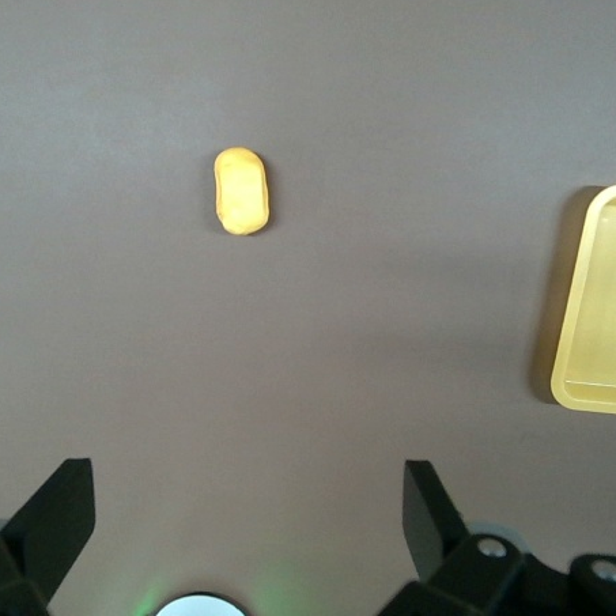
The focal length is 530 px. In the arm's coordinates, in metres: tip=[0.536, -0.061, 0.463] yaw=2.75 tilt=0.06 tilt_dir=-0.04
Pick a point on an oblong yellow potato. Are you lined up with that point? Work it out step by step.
Oblong yellow potato: pixel (241, 177)
Going straight down, the gripper lands at: (297, 305)
Error right in the image ≈ -0.053 m
Error up in the image ≈ 0.141 m
Image right, in the arm's axes = (cos(yaw), sin(yaw)) = (cos(2.75), sin(2.75)) = (-0.924, 0.382)
Image up, in the arm's axes = (-sin(yaw), cos(yaw)) = (-0.382, -0.924)
Move = error right × image right + error up × image up = -0.053 × (-0.924, 0.382) + 0.141 × (-0.382, -0.924) = (-0.005, -0.151) m
Target = tip + move = (0.536, -0.061) + (-0.005, -0.151) = (0.531, -0.212) m
Distance to move = √((-0.005)² + (-0.151)²) = 0.151 m
Lined up (within 0.02 m)? 0.151 ≥ 0.02, so no
